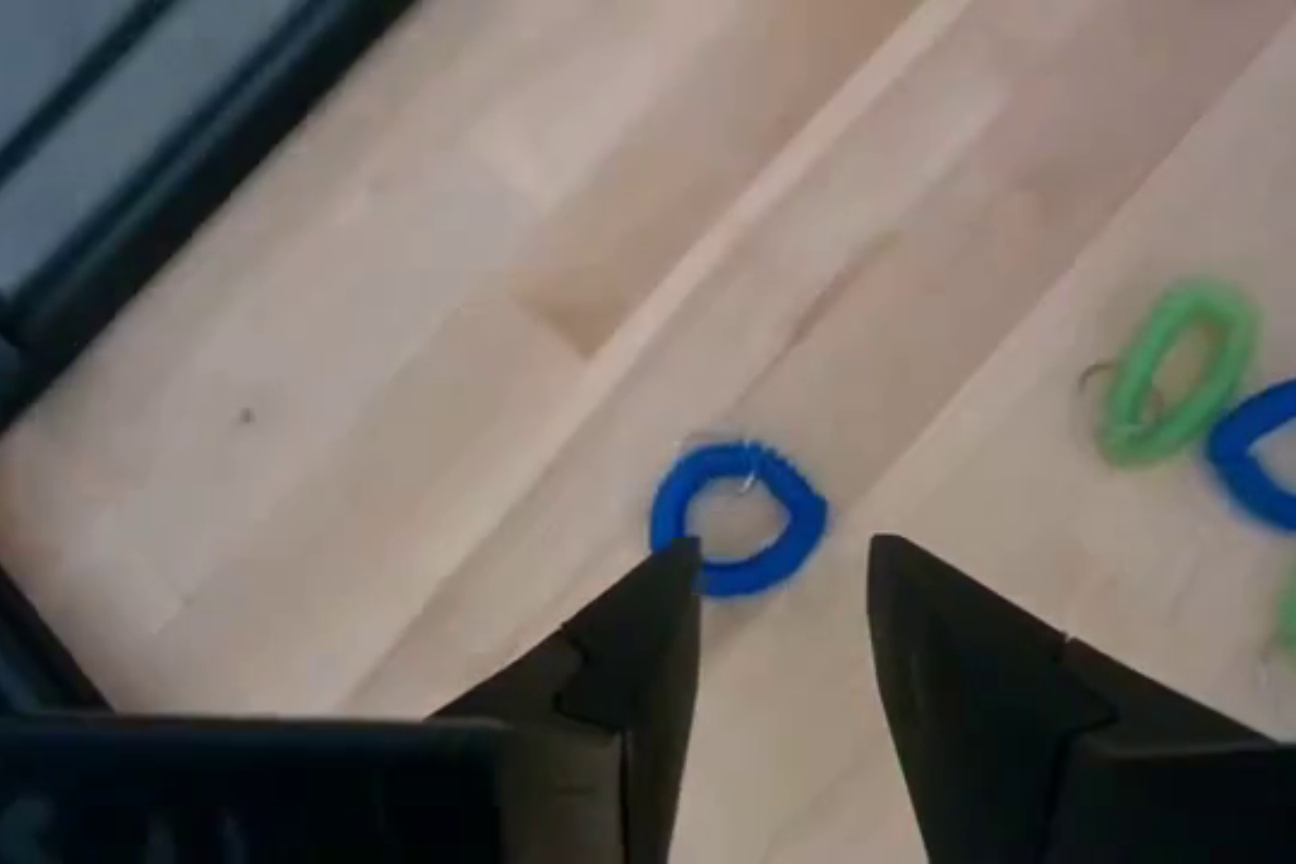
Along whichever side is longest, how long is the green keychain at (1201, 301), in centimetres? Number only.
6
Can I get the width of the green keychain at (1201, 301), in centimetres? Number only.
3
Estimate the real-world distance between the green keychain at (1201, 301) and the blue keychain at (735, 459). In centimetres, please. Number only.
15
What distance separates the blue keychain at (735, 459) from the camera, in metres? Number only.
0.23
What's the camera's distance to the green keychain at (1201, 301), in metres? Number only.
0.23
